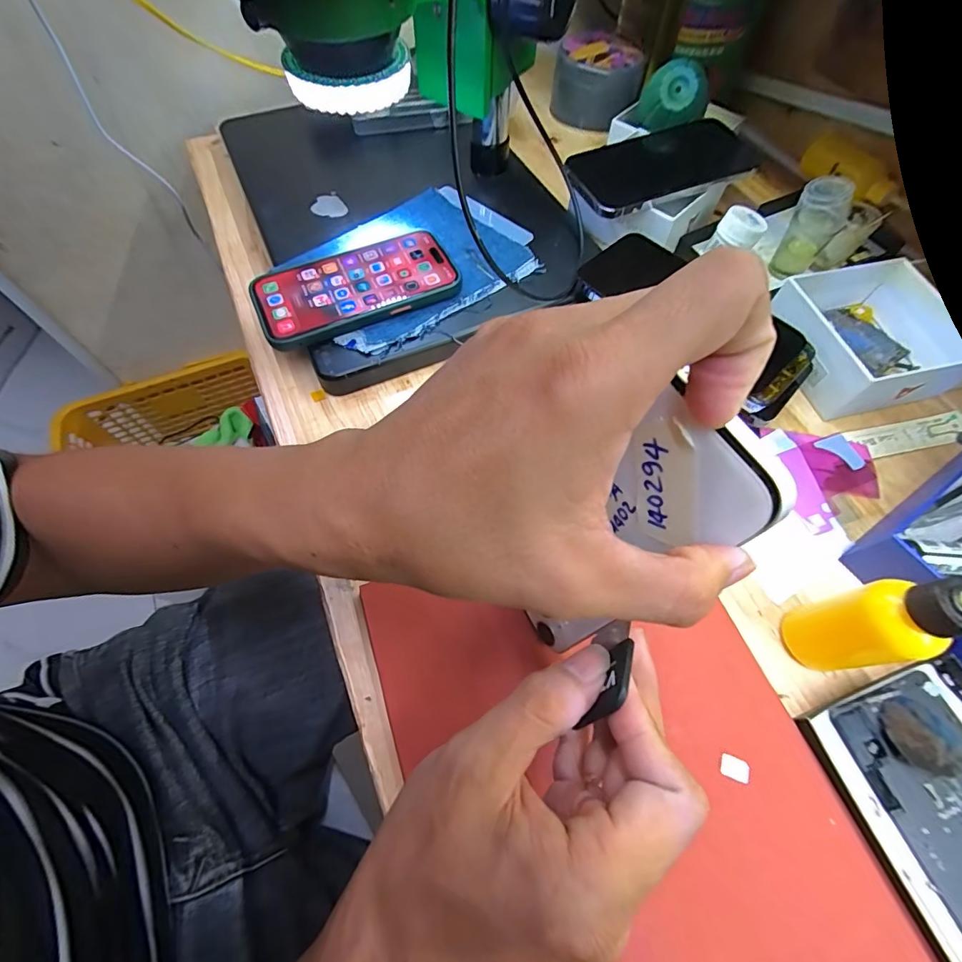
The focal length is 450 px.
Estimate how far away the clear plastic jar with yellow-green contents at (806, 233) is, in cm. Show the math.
Opposite edges: (831, 175), (783, 279)
Physical size ≈ 9.4 cm
Size in the image = √((831 - 783)² + (279 - 175)²) = 115 px
Depth = focal length × physical size / size in the image = 450 × 9.4 / 115 = 36.8 cm
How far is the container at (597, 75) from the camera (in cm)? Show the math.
Opposite edges: (597, 31), (597, 131)
Physical size ≈ 11.0 cm
Size in the image = 131 - 31 = 100 px
Depth = focal length × physical size / size in the image = 450 × 11.0 / 100 = 49.5 cm
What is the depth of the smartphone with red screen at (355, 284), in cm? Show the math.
Opposite edges: (259, 317), (452, 263)
Physical size ≈ 15.0 cm
Size in the image = √((452 - 259)² + (317 - 263)²) = 200 px
Depth = focal length × physical size / size in the image = 450 × 15.0 / 200 = 33.8 cm
